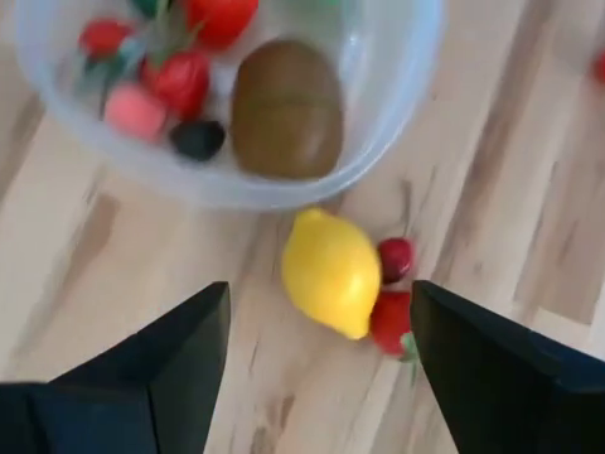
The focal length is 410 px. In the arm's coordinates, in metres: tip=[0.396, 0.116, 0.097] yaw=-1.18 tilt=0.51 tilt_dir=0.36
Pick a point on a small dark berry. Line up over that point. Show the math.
Small dark berry: pixel (198, 139)
Spot straight below the gripper: (309, 296)
Offset right in the image ≈ -0.050 m
Offset up in the image ≈ 0.070 m
Image right, in the arm's axes = (cos(yaw), sin(yaw)) = (cos(-1.18), sin(-1.18)) = (0.381, -0.925)
Image up, in the arm's axes = (-sin(yaw), cos(yaw)) = (0.925, 0.381)
Move = offset right × image right + offset up × image up = -0.050 × (0.381, -0.925) + 0.070 × (0.925, 0.381) = (0.046, 0.073) m
Target = tip + move = (0.396, 0.116) + (0.046, 0.073) = (0.442, 0.189) m
Length of the move = √(0.046² + 0.073²) = 0.086 m
Lined up before the move (within 0.02 m)? 0.086 ≥ 0.02, so no
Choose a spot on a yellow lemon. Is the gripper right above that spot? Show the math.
Yellow lemon: pixel (330, 274)
Spot straight below the gripper: (309, 296)
Offset right in the image ≈ 0.008 m
Offset up in the image ≈ 0.009 m
Image right, in the arm's axes = (cos(yaw), sin(yaw)) = (cos(-1.18), sin(-1.18)) = (0.381, -0.925)
Image up, in the arm's axes = (-sin(yaw), cos(yaw)) = (0.925, 0.381)
Move = offset right × image right + offset up × image up = 0.008 × (0.381, -0.925) + 0.009 × (0.925, 0.381) = (0.011, -0.004) m
Target = tip + move = (0.396, 0.116) + (0.011, -0.004) = (0.407, 0.112) m
Length of the move = √(0.011² + (-0.004)²) = 0.012 m
Lined up (within 0.02 m)? 0.012 < 0.02, so yes
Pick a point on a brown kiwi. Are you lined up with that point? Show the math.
Brown kiwi: pixel (286, 111)
Spot straight below the gripper: (309, 296)
Offset right in the image ≈ -0.010 m
Offset up in the image ≈ 0.073 m
Image right, in the arm's axes = (cos(yaw), sin(yaw)) = (cos(-1.18), sin(-1.18)) = (0.381, -0.925)
Image up, in the arm's axes = (-sin(yaw), cos(yaw)) = (0.925, 0.381)
Move = offset right × image right + offset up × image up = -0.010 × (0.381, -0.925) + 0.073 × (0.925, 0.381) = (0.064, 0.037) m
Target = tip + move = (0.396, 0.116) + (0.064, 0.037) = (0.460, 0.153) m
Length of the move = √(0.064² + 0.037²) = 0.074 m
Lined up (within 0.02 m)? 0.074 ≥ 0.02, so no
